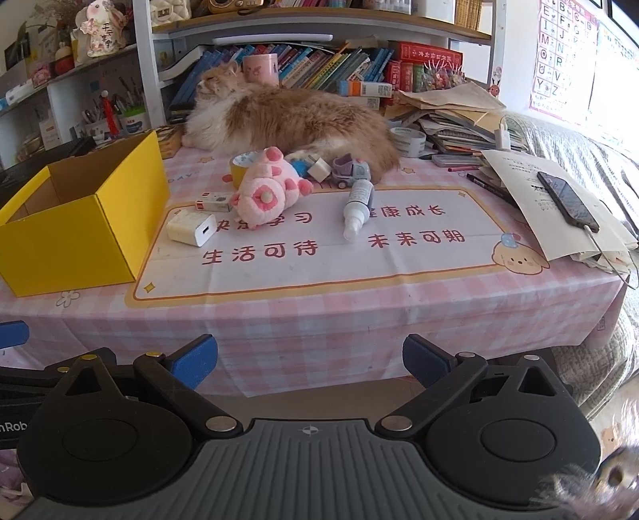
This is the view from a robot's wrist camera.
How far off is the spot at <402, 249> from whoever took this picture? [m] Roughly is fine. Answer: 0.34 meters
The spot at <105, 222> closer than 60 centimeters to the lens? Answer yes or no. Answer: Yes
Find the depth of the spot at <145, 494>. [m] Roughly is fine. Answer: 0.03 meters
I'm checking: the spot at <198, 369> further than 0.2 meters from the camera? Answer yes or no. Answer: No
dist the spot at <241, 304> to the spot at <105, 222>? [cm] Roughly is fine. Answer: 16 centimeters
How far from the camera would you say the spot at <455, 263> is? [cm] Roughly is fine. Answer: 32 centimeters
